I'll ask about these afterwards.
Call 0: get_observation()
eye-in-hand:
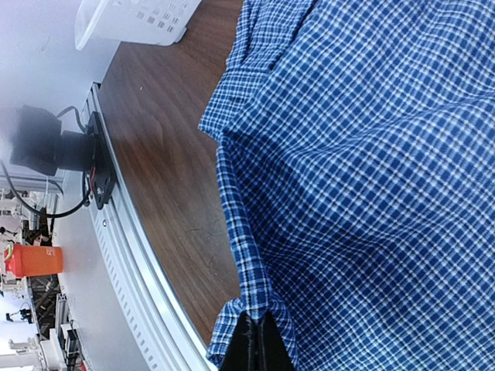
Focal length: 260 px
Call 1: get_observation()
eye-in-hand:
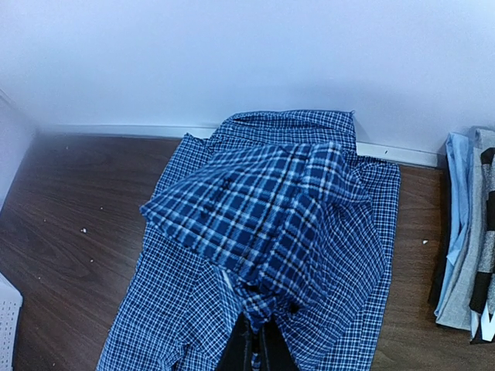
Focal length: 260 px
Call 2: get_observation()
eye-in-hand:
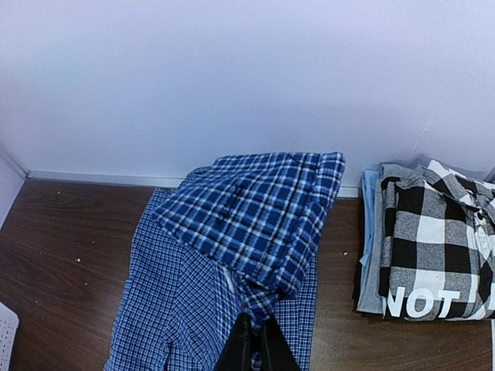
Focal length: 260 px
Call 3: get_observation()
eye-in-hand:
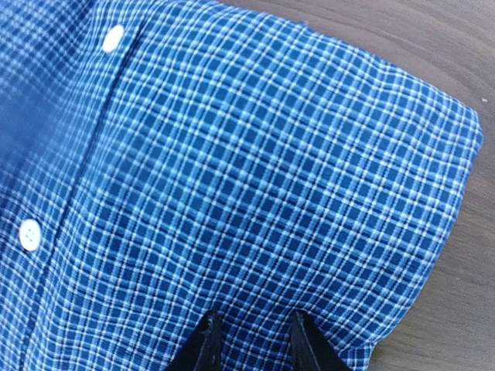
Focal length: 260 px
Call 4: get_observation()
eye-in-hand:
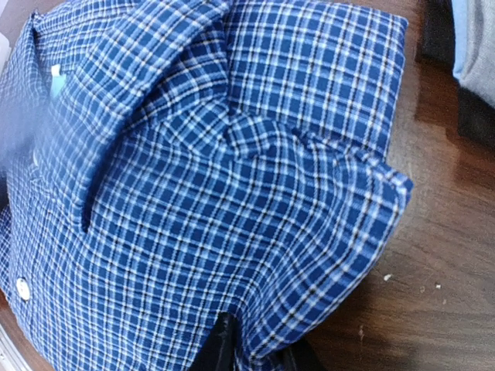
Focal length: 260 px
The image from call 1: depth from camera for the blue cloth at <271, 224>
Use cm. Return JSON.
{"result_cm": 9.5}
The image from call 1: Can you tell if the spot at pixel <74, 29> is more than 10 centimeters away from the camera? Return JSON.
{"result": true}
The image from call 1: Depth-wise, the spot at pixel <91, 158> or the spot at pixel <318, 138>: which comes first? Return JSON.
{"result": "spot at pixel <318, 138>"}
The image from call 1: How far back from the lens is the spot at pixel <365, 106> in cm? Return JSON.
{"result_cm": 27.9}
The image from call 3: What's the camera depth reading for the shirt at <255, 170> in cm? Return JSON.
{"result_cm": 9.5}
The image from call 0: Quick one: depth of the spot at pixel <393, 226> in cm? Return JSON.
{"result_cm": 11.0}
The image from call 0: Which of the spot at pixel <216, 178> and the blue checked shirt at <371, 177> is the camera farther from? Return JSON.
{"result": "spot at pixel <216, 178>"}
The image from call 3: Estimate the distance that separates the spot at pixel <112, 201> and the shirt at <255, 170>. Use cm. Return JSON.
{"result_cm": 5.8}
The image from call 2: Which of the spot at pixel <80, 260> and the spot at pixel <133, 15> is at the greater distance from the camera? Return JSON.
{"result": "spot at pixel <80, 260>"}
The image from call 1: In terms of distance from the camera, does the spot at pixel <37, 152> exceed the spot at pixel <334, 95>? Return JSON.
{"result": true}
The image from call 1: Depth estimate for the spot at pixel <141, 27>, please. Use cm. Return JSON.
{"result_cm": 24.3}
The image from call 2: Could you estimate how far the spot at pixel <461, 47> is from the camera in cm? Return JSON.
{"result_cm": 20.7}
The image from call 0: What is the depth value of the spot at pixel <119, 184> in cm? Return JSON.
{"result_cm": 31.8}
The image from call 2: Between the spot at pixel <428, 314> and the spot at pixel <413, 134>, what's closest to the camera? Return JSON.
{"result": "spot at pixel <428, 314>"}
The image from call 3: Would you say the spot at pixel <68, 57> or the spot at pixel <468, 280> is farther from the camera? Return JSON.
{"result": "spot at pixel <68, 57>"}
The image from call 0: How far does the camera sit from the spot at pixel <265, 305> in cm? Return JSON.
{"result_cm": 8.5}
